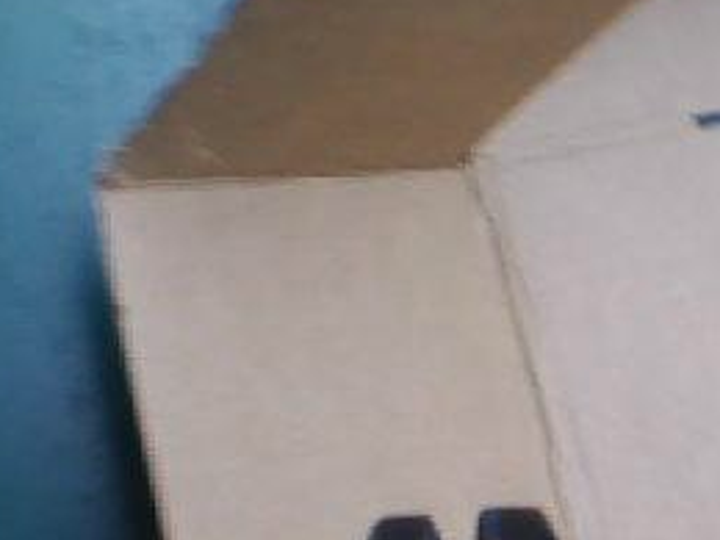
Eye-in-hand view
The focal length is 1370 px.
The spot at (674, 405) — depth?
32.2 cm
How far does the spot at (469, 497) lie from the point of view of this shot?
30.0 cm
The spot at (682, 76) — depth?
33.7 cm
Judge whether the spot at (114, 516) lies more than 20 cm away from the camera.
Yep
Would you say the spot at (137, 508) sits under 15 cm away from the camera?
Nope
